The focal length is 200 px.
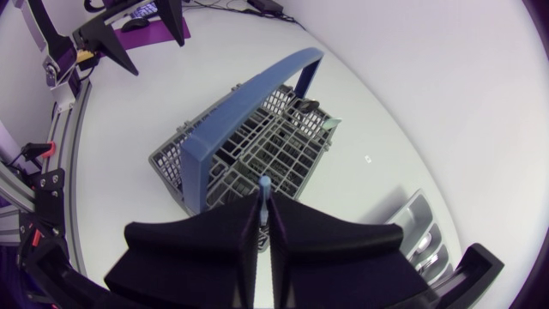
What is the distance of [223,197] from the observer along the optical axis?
18.1 cm

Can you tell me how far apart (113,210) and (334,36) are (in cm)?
91.5

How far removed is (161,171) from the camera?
181 millimetres

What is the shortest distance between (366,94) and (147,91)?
665mm

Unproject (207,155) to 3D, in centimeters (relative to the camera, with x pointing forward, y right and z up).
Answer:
(10.4, -3.3, -0.6)

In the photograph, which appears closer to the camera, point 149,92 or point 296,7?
point 149,92

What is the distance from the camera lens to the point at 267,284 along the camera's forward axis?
230 millimetres

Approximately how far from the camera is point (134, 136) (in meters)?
0.310

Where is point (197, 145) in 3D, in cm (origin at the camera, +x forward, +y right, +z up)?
(10.5, -3.9, 0.0)

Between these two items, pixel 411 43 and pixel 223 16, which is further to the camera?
pixel 223 16

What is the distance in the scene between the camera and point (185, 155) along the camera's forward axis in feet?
0.348

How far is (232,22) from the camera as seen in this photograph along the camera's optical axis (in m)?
0.698

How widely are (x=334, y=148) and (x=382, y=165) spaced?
0.146 m

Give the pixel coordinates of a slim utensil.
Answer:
(264, 182)

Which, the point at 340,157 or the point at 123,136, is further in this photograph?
the point at 340,157

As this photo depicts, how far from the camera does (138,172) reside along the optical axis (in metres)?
0.277

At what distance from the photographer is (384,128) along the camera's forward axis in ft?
1.700

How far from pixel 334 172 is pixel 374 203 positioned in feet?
0.381
